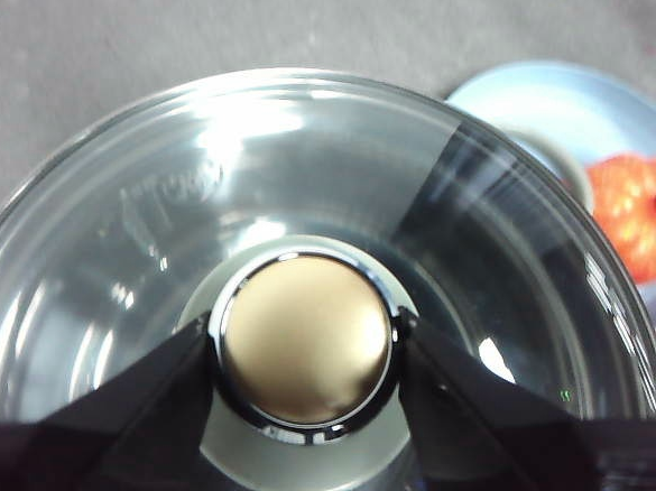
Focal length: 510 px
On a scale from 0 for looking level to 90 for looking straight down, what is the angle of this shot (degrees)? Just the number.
70
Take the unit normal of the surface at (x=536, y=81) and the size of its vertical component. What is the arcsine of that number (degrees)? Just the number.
52
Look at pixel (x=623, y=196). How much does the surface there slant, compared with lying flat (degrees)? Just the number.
5
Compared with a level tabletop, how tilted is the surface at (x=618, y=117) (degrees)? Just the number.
21
